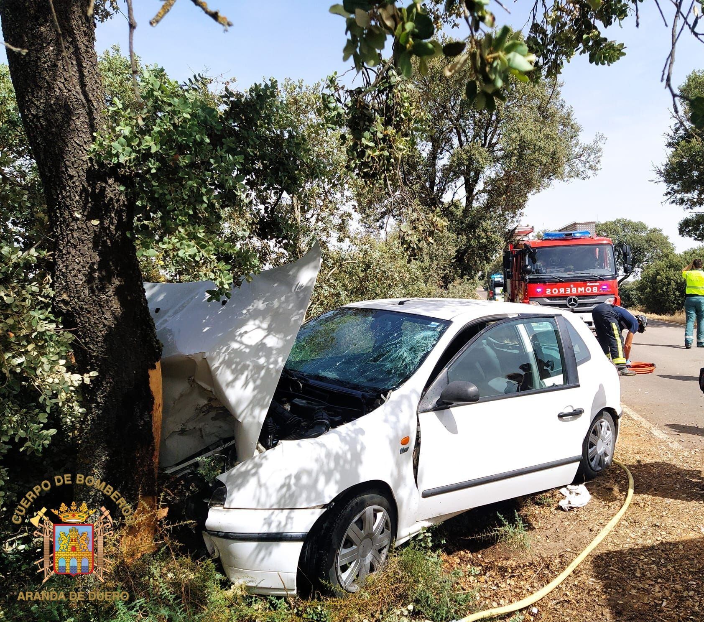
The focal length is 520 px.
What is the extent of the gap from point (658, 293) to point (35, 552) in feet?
101

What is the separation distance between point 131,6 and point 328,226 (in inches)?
267

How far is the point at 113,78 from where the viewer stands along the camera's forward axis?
926 cm

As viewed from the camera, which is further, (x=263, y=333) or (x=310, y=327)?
(x=310, y=327)

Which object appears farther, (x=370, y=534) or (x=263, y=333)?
(x=263, y=333)

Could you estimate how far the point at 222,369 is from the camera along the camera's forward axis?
11.4 ft

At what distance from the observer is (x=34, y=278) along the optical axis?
3170mm

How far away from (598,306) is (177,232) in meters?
6.80

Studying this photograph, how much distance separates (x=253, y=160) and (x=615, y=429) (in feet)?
13.2

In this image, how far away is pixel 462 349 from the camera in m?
3.78

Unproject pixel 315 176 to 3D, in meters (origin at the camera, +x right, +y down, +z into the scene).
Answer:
(-0.30, -1.11, 4.31)

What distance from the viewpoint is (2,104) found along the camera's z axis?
5.16 meters

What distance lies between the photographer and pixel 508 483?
378 centimetres

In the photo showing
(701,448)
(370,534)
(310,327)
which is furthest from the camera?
(701,448)

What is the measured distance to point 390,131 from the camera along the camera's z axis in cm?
430

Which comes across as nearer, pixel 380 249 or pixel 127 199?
pixel 127 199

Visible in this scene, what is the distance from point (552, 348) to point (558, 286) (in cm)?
784

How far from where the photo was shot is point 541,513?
14.4ft

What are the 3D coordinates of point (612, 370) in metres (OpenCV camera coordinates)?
(2.46, 0.56, 4.94)

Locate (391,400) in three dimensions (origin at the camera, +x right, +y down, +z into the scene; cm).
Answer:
(25, 58, 336)

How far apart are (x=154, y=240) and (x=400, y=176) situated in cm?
224

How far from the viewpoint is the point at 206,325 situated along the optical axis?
385 centimetres

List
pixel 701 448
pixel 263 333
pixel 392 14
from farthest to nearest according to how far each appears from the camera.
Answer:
pixel 701 448
pixel 263 333
pixel 392 14
